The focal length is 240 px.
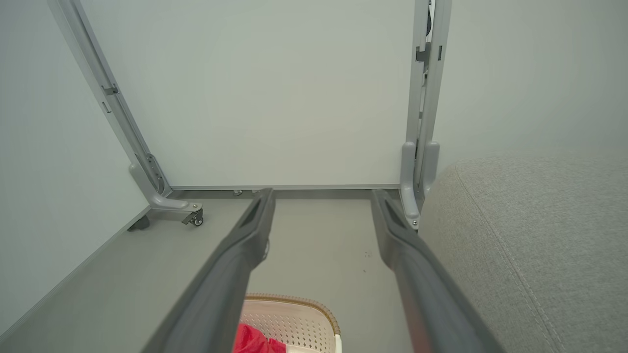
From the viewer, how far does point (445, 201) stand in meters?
0.416

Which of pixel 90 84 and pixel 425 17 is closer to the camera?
pixel 425 17

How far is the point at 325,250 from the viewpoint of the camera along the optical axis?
760mm

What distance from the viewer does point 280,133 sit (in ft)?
2.710

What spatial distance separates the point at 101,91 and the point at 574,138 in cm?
147.3

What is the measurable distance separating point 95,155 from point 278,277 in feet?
2.304

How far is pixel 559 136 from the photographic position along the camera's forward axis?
672mm

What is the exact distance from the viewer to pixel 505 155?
417 mm

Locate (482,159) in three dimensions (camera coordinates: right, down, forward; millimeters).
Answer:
(305, -63, 431)

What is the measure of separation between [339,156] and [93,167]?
0.798m

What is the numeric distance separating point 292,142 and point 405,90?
38.8 cm

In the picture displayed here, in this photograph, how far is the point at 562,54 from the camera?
1.843 ft

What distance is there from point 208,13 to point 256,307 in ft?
2.572

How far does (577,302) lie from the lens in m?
0.202

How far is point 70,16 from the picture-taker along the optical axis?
2.121ft

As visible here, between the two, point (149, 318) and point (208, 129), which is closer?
point (149, 318)

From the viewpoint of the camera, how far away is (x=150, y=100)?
836 millimetres

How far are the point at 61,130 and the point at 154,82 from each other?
309 mm

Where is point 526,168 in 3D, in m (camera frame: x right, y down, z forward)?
(0.331, -0.039, 0.362)

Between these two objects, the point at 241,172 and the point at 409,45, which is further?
the point at 241,172

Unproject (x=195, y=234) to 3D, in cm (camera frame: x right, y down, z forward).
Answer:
(-45.7, 15.3, 90.5)
